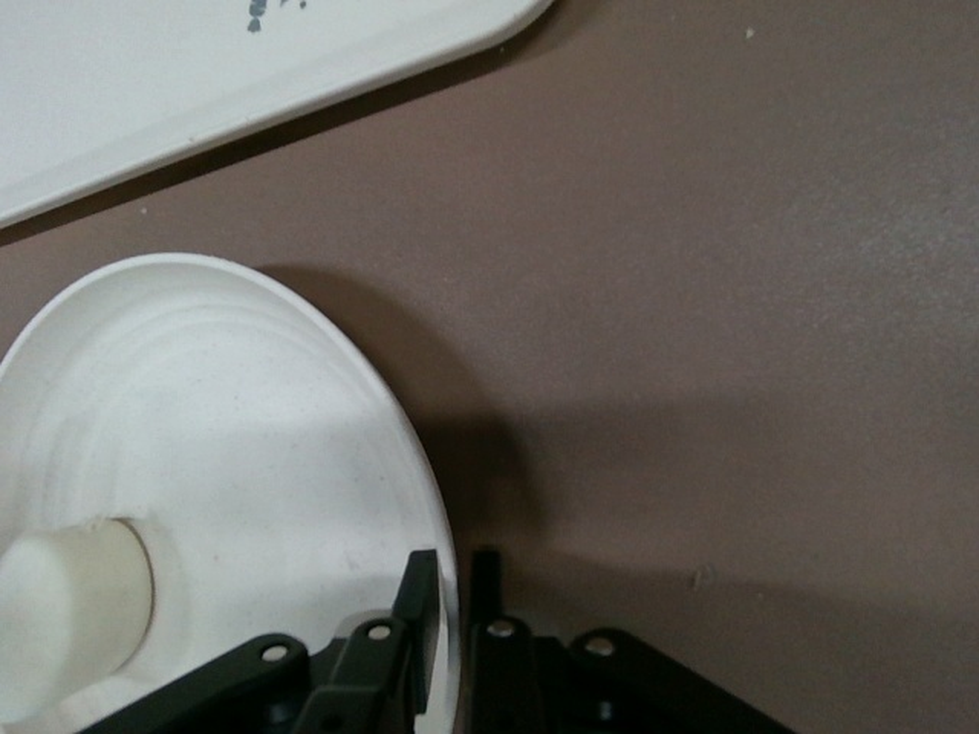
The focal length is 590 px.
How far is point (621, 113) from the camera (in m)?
0.151
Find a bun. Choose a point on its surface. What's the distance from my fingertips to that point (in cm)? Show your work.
Where the fingertips would meet: at (454, 584), depth: about 16.4 cm
Bun: at (69, 604), depth: about 18.6 cm
Forward = object depth - fingertip depth = 18.6 - 16.4 = 2.2 cm
Right of the fingertips: about -12.3 cm
Down from the fingertips: about 1.5 cm
Straight-line distance = sqrt(forward^2 + right^2 + down^2) = sqrt(2.2^2 + (-12.3)^2 + 1.5^2) = 12.6 cm
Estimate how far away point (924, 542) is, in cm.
12.9
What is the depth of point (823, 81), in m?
0.135
